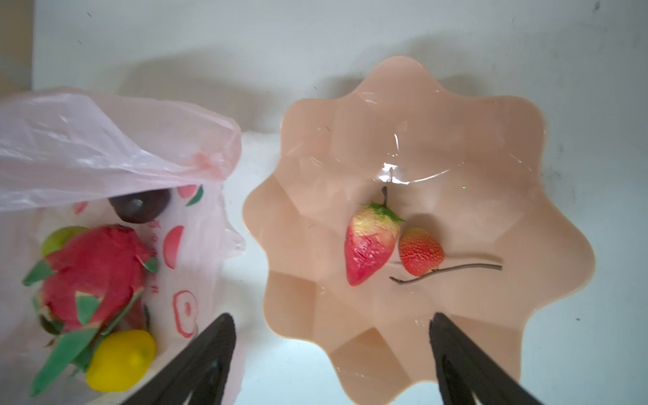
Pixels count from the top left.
the stem at [473, 265] forward offset from the fingertips along the gripper's pointing direction (millimetres): 94
the large strawberry at [372, 231] from gripper fingertips (millimetres): 117
Image up/down needed from the gripper axis for the plate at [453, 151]: up
fingertips to the small strawberry at [422, 253] along approach axis (millimetres): 99
lateral gap from the gripper to the small strawberry at [422, 253] (millimetres): right by 83
the plate left/right of gripper: right
